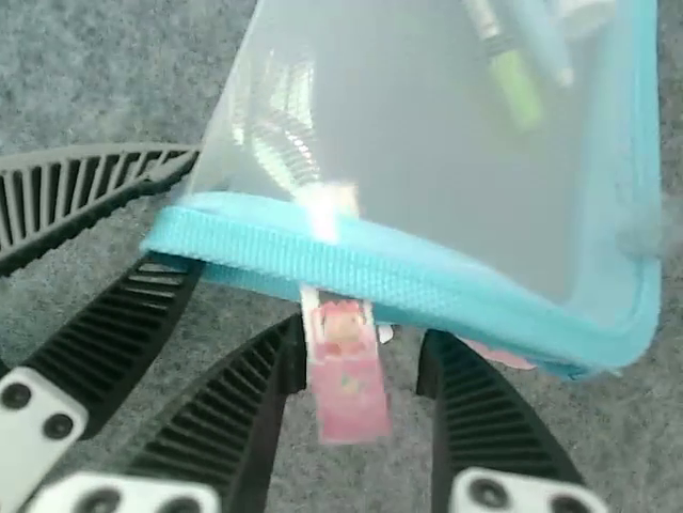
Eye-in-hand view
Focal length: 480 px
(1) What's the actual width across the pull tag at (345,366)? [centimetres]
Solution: 1.6 centimetres
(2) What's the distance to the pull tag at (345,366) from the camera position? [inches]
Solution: 4.3 inches
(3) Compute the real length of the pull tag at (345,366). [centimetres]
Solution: 3.6 centimetres
